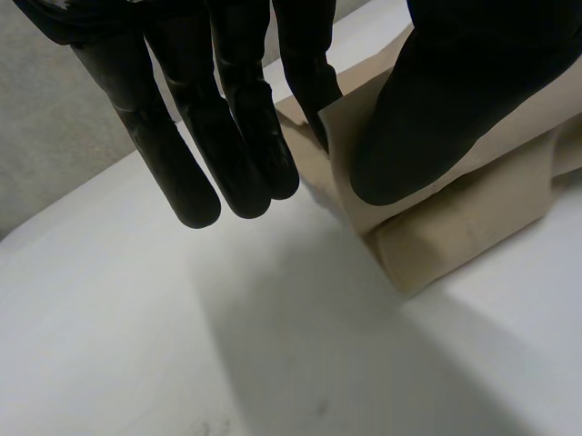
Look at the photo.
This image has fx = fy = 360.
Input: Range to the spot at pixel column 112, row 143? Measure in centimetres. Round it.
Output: Roughly 60 cm
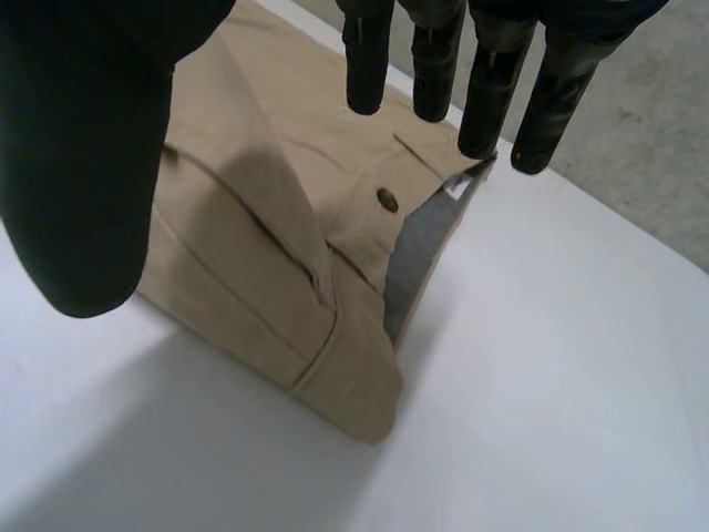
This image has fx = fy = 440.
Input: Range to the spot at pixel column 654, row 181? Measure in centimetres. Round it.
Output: Roughly 59 cm
